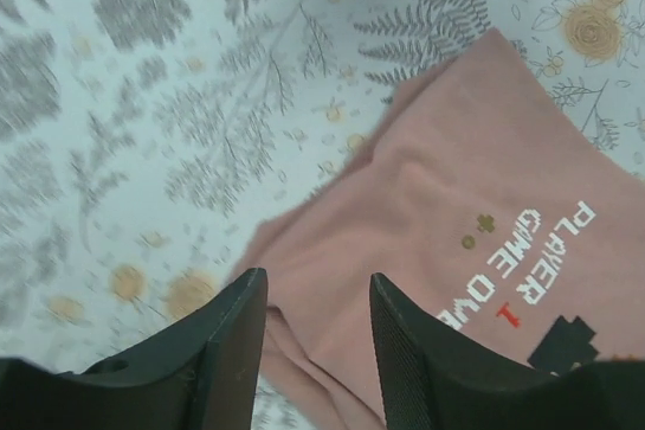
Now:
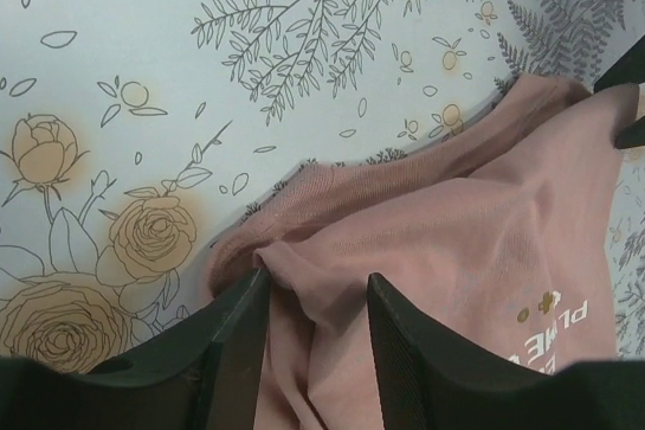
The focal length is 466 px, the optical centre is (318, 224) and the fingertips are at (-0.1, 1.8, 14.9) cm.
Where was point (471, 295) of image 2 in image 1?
[411, 247]
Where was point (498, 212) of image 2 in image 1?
[378, 187]
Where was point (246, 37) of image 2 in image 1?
[194, 182]
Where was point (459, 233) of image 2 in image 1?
[361, 214]
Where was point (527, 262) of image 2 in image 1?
[441, 205]
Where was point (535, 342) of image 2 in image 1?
[501, 258]
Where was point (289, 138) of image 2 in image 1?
[243, 217]
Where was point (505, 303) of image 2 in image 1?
[442, 241]
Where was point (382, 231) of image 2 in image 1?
[300, 237]
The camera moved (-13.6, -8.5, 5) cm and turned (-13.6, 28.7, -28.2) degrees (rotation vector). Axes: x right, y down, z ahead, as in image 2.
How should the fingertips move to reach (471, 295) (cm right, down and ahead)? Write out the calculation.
Same point in image 1: (411, 247)
Lens distortion: small
Corrected for the turn = (411, 247) rotated by (13.6, -28.7, 28.2) degrees = (186, 120)
Disparity in x = 186 - 471 = -285 px
Pixels from centre = 186 - 318 = -132 px
Depth = (focal length * move right - pixels from centre * move ahead) / disparity = (466 * (-13.6) - (-132) * 5) / (-285) = (-6337.6 - (-660)) / (-285) = -5677.6 / (-285) = 19.9 cm
Right of the camera = (x - centre x) * depth / focal length = (471 - 318) * 19.9 / 466 = 6.5 cm
Down from the camera = (y - centre y) * depth / focal length = (295 - 224) * 19.9 / 466 = 3.0 cm
Offset = (right, down, depth) - fingertips = (6.5, 3.0, 19.9) - (-0.1, 1.8, 14.9) = (6.6, 1.2, 5.0) cm
Between the fingers? no
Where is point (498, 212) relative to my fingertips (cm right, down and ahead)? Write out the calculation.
Same point in image 1: (378, 187)
Lens distortion: small
Corrected for the turn = (378, 187) rotated by (13.6, -28.7, 28.2) degrees = (184, 44)
Disparity in x = 184 - 498 = -314 px
Pixels from centre = 184 - 318 = -134 px
Depth = (focal length * move right - pixels from centre * move ahead) / disparity = (466 * (-13.6) - (-134) * 5) / (-314) = (-6337.6 - (-670)) / (-314) = -5667.6 / (-314) = 18.0 cm
Right of the camera = (x - centre x) * depth / focal length = (498 - 318) * 18.0 / 466 = 7.0 cm
Down from the camera = (y - centre y) * depth / focal length = (212 - 224) * 18.0 / 466 = -0.5 cm
Offset = (right, down, depth) - fingertips = (7.0, -0.5, 18.0) - (-0.1, 1.8, 14.9) = (7.1, -2.3, 3.1) cm
Between the fingers? no
